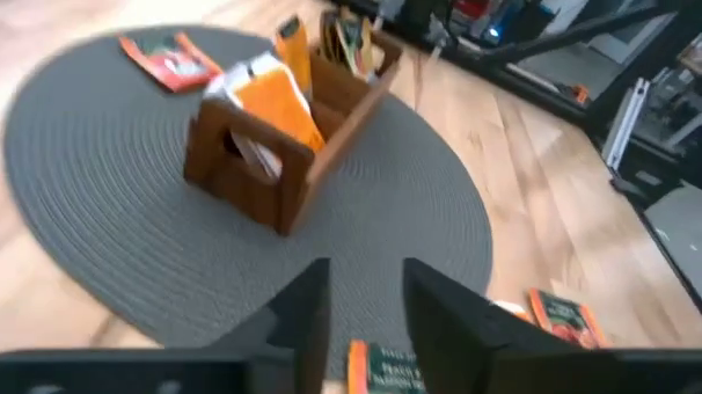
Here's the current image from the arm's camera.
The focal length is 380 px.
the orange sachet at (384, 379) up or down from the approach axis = Down.
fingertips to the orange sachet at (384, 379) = 4 inches.
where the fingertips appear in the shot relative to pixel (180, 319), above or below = Above.
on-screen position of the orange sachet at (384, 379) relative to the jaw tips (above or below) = Below.
